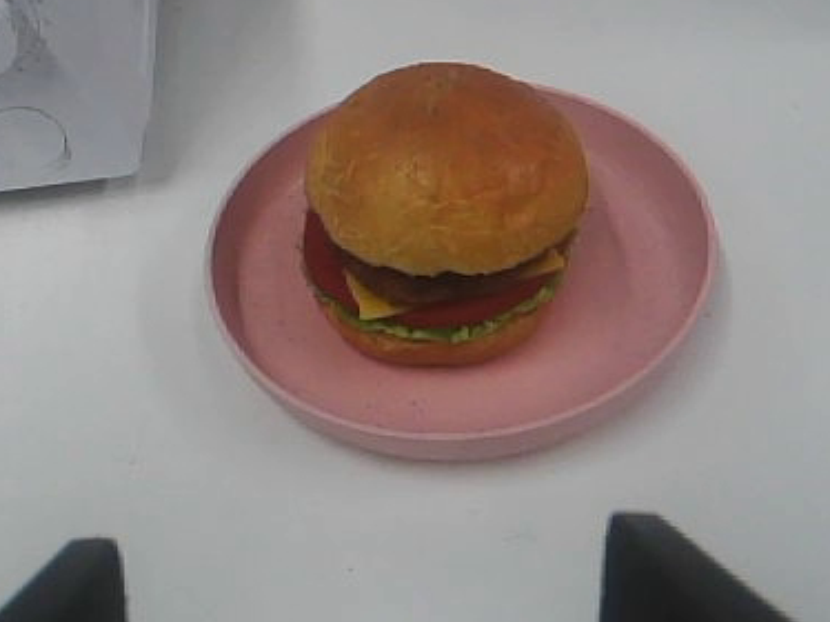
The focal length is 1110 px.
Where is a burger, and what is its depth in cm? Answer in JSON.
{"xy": [447, 176], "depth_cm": 37.9}
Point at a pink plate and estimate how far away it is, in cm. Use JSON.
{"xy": [631, 298], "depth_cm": 45.1}
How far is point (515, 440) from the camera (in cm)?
40.0
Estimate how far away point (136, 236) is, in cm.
51.2
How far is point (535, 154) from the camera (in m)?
0.38
